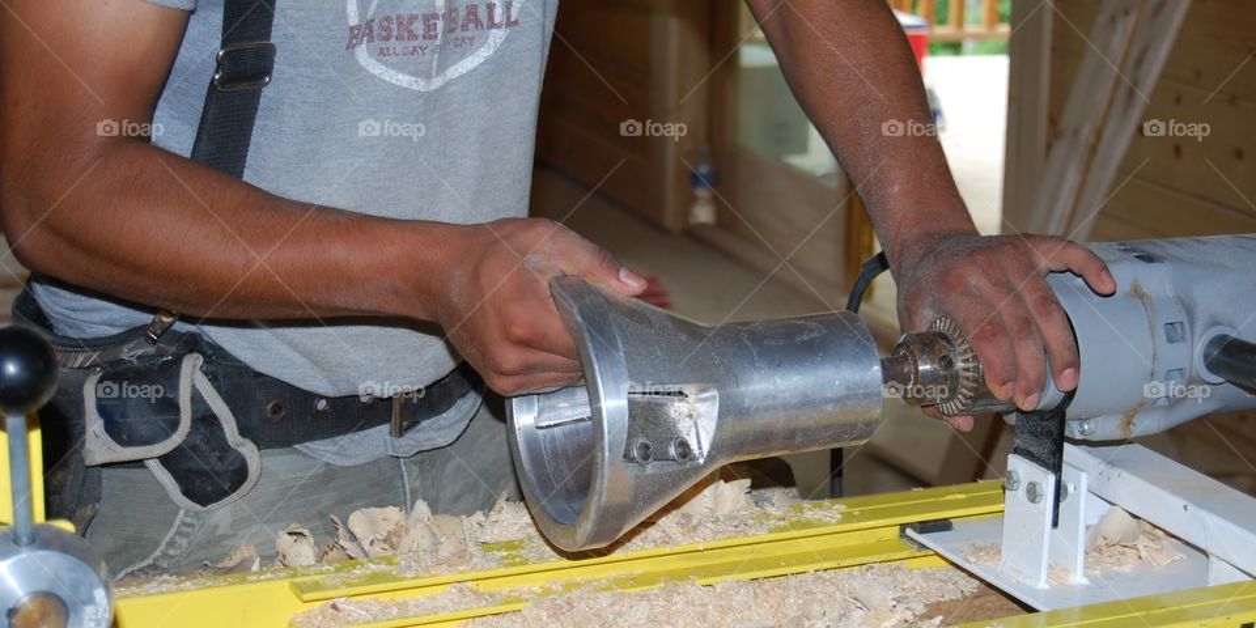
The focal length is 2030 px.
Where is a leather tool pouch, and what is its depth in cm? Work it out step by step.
Location: (139, 419)
Edges: (16, 319), (257, 476)
Size in the image = sqrt((257 - 16)^2 + (476 - 319)^2) = 288 px
True size: about 23.1 cm
Distance = focal length * true size / size in the image = 2030 * 23.1 / 288 = 162.8 cm
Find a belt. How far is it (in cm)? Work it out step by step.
Location: (261, 391)
Edges: (17, 321), (445, 411)
Size in the image = sqrt((445 - 17)^2 + (411 - 321)^2) = 437 px
True size: about 36.3 cm
Distance = focal length * true size / size in the image = 2030 * 36.3 / 437 = 168.6 cm
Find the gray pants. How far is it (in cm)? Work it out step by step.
Location: (298, 497)
Edges: (90, 540), (510, 462)
Size in the image = sqrt((510 - 90)^2 + (540 - 462)^2) = 427 px
True size: about 36.3 cm
Distance = focal length * true size / size in the image = 2030 * 36.3 / 427 = 172.6 cm
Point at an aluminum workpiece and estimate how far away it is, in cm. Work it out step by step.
Location: (680, 408)
Edges: (516, 453), (877, 353)
Size in the image = sqrt((877 - 516)^2 + (453 - 353)^2) = 375 px
True size: about 25.1 cm
Distance = focal length * true size / size in the image = 2030 * 25.1 / 375 = 135.9 cm
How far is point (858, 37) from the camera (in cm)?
178.1
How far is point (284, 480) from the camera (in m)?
1.713
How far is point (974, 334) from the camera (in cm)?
148.1
